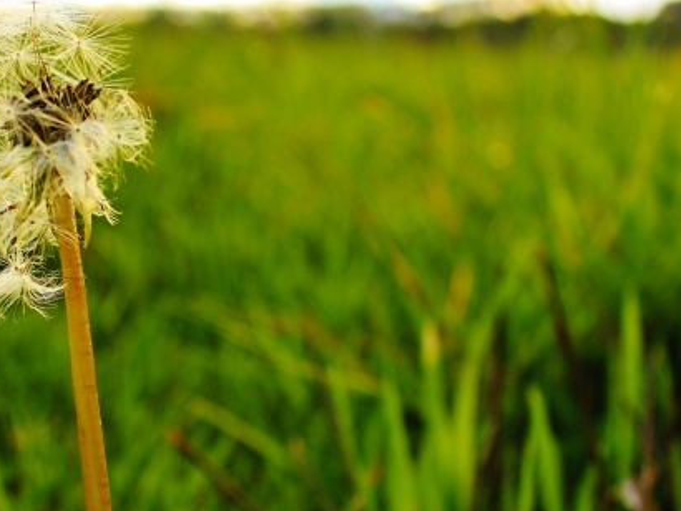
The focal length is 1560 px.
### Find the depth of the fluffy white seed. (in centimeters)
23.0 cm

